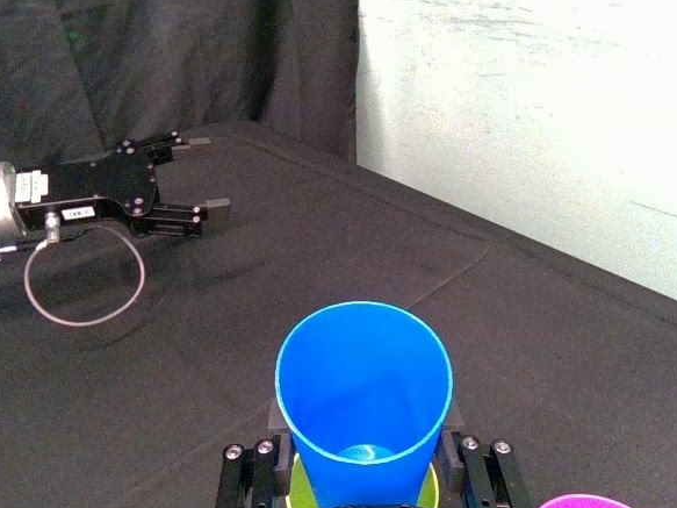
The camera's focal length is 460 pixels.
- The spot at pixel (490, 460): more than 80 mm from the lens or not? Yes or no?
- yes
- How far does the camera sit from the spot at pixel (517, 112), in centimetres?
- 73.2 cm
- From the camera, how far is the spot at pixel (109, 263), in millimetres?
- 477 mm
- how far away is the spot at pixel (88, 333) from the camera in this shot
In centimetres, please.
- 39.0 cm
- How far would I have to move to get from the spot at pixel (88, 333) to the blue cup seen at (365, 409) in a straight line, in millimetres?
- 301 mm
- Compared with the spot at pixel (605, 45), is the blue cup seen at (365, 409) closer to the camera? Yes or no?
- yes
